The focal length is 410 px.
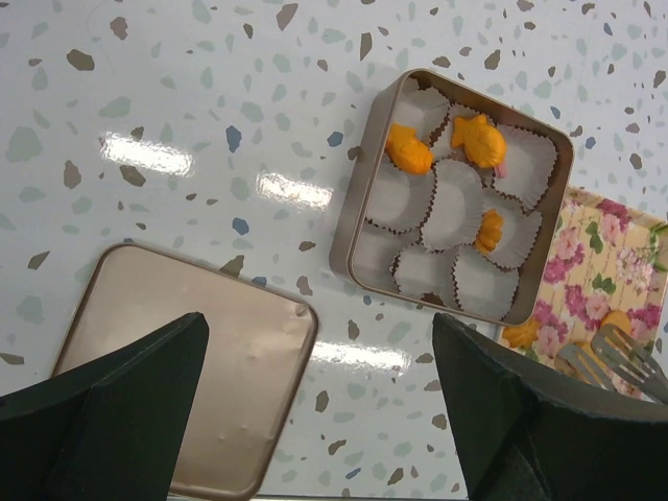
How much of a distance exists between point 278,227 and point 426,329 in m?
0.176

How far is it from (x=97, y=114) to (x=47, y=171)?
0.187 feet

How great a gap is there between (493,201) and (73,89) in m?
0.366

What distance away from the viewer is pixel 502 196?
0.383 meters

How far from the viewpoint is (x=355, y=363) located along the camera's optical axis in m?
0.381

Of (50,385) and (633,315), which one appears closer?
(50,385)

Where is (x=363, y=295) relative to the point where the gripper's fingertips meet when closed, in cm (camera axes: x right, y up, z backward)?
(3.0, -1.5, -23.2)

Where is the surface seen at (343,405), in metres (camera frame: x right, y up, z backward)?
(0.003, -0.142, -0.380)

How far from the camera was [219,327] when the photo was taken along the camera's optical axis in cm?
34.2

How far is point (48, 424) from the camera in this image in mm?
67

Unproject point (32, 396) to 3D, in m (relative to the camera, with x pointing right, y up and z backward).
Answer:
(-0.059, -0.027, -0.077)

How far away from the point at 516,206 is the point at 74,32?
0.395 metres

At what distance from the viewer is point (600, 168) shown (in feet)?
1.489

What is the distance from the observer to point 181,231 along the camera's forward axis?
332 millimetres

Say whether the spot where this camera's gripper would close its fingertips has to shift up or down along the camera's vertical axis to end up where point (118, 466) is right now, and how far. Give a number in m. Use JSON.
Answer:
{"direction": "down", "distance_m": 0.022}

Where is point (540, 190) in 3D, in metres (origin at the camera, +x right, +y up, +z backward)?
(0.195, 0.062, -0.395)

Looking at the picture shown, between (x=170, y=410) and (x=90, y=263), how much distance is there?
250 mm

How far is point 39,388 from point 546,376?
10.6cm

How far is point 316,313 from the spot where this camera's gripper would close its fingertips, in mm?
215

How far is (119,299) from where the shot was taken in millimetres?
320

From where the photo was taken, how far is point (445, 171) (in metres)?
0.385

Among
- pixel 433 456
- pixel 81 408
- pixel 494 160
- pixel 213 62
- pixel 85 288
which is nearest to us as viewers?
pixel 81 408

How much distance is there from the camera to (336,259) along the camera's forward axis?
34.8 centimetres

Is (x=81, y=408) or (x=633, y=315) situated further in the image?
(x=633, y=315)

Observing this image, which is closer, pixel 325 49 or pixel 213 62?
pixel 213 62

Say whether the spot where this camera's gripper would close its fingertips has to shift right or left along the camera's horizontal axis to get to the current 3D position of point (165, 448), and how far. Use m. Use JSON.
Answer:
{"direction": "left", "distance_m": 0.041}

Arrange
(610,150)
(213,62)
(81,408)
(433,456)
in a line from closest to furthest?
1. (81,408)
2. (213,62)
3. (433,456)
4. (610,150)
